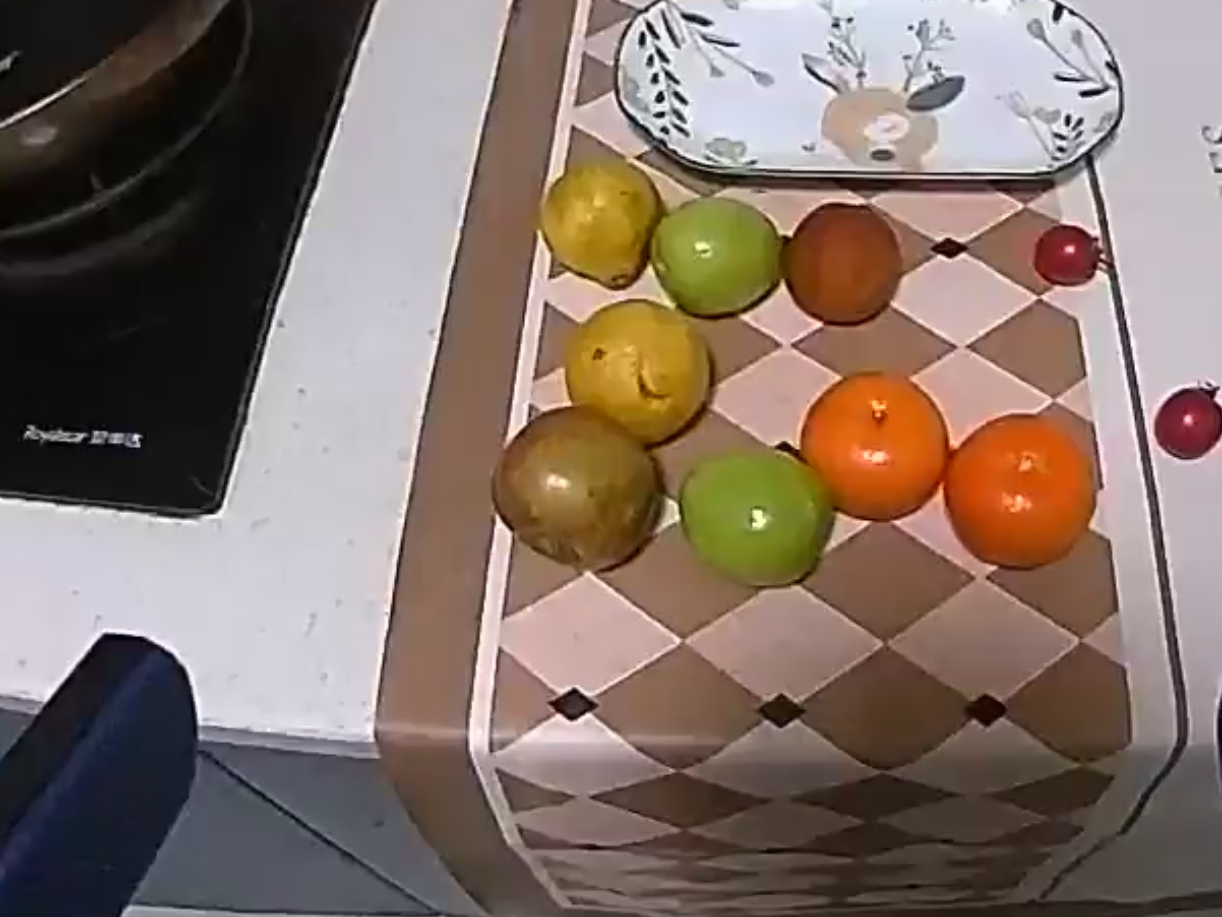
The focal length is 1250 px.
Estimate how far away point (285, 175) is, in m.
0.671
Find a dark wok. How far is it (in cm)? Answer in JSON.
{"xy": [9, 19], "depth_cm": 67.8}
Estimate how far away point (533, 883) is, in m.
0.615
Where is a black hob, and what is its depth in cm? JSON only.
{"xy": [100, 377], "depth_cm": 59.0}
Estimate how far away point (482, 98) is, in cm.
71.0
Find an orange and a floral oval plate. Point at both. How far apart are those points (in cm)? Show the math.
Orange: at (879, 442), depth ≈ 51.5 cm
Floral oval plate: at (789, 76), depth ≈ 70.3 cm
Offset across the image ≈ 18.5 cm
Depth offset = 70.3 - 51.5 = 18.8 cm
Total distance = √(offset across the image² + depth offset²) = √(18.5² + 18.8²) = 26.4 cm
